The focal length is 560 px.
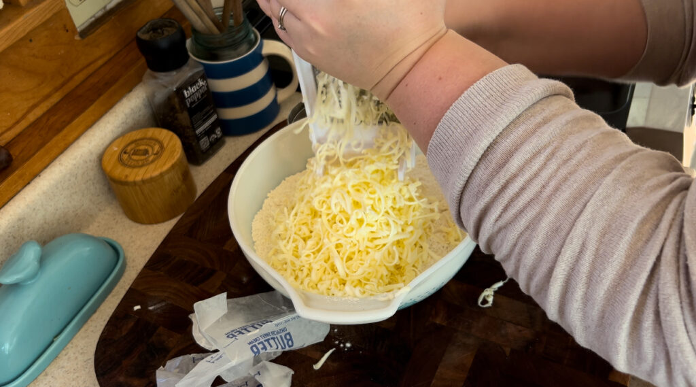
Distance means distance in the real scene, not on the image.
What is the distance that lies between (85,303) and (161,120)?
344 mm

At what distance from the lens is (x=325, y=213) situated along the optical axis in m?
0.83

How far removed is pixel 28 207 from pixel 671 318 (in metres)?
0.87

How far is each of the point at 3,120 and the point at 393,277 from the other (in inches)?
25.1

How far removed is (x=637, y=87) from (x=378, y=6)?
747mm

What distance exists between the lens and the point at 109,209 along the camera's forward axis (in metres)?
1.02

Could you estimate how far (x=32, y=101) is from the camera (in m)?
0.90

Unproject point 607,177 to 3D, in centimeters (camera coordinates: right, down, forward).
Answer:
(19, -1, 41)

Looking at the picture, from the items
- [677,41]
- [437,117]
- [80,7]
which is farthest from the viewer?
[80,7]

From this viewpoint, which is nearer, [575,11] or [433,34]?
[433,34]

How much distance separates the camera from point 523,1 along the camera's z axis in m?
0.72

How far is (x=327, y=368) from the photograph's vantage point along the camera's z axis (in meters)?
0.75

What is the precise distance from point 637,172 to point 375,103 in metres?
0.41

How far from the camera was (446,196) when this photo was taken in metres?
0.49

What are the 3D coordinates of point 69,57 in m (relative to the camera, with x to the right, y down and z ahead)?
(-0.46, -0.23, 0.93)

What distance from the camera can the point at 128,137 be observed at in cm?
96

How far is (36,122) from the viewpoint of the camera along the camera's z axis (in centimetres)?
91

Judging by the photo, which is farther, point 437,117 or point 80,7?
point 80,7

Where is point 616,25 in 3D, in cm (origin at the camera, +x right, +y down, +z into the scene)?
(33, -21, 69)

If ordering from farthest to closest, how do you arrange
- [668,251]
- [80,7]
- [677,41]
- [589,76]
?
[80,7], [589,76], [677,41], [668,251]

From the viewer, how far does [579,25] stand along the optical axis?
716mm

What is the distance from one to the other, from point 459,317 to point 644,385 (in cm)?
25

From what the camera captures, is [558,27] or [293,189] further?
[293,189]
